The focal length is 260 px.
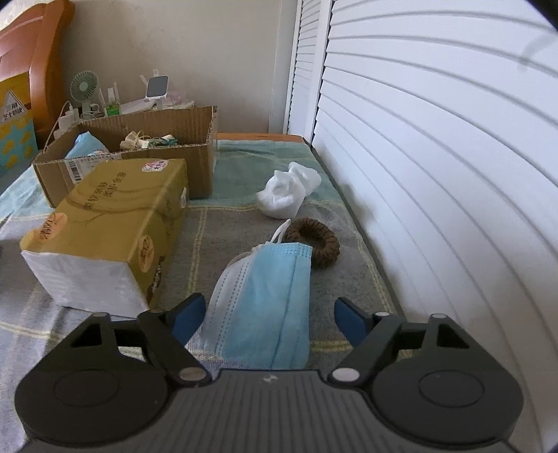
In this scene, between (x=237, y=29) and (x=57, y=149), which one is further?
(x=237, y=29)

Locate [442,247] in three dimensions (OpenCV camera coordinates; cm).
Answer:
(11.5, 0.6, 14.7)

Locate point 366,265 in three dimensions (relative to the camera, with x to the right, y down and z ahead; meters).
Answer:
(0.081, 0.022, 0.212)

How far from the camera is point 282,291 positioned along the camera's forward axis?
0.146 m

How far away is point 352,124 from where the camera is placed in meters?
0.282

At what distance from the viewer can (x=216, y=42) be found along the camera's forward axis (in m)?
0.703

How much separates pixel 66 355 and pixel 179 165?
18.8 centimetres

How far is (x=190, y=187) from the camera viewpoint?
26.0 centimetres

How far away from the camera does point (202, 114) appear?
1.071ft

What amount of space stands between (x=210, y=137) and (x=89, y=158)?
0.134 metres

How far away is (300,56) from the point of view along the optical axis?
0.654 meters

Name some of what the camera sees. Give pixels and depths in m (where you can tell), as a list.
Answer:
- brown scrunchie (314, 240)
- blue face mask (265, 300): 0.141 m

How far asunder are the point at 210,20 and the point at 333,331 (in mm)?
977

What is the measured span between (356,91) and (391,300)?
23.2cm

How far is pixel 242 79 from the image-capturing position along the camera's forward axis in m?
0.809

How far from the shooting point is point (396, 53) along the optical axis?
0.169 meters

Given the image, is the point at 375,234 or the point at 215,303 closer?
the point at 215,303

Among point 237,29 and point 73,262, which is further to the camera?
point 237,29
